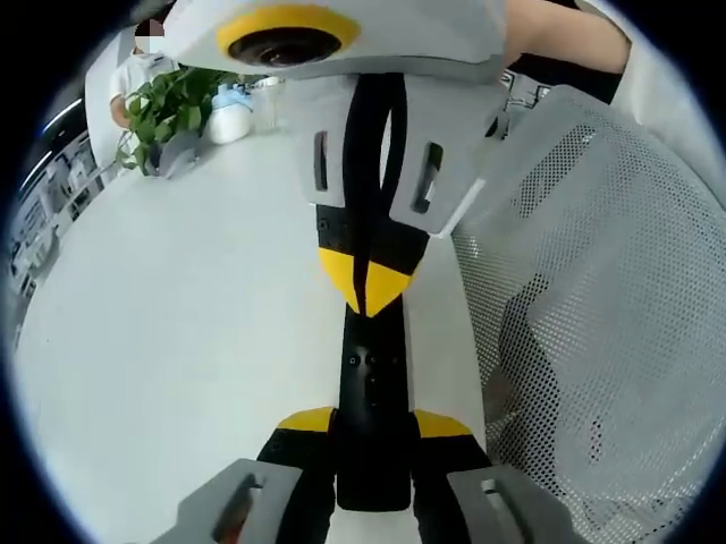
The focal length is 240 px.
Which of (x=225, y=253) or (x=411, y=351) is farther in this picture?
(x=225, y=253)

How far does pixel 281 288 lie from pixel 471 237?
0.192 m

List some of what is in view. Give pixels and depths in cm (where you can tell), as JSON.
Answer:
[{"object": "slim black remote control", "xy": [369, 374], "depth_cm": 12.8}, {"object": "white table", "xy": [170, 340]}, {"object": "potted green plant", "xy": [170, 102]}]

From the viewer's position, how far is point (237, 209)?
239 millimetres

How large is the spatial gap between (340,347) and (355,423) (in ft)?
0.189

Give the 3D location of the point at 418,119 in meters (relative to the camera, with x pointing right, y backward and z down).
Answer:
(0.014, -0.061, -0.055)

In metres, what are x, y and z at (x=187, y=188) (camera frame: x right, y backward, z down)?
(-0.308, -0.276, -0.169)

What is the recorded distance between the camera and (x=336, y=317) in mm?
166

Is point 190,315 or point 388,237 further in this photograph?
point 190,315

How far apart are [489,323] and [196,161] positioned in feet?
1.957

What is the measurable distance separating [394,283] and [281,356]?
91mm

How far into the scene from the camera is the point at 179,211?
0.238 m

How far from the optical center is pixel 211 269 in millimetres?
183

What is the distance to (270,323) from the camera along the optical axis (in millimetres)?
158

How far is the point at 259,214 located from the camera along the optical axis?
23.2 cm

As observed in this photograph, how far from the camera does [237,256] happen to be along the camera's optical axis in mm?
194

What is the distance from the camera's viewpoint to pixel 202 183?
0.285m

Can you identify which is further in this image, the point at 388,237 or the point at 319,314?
the point at 319,314
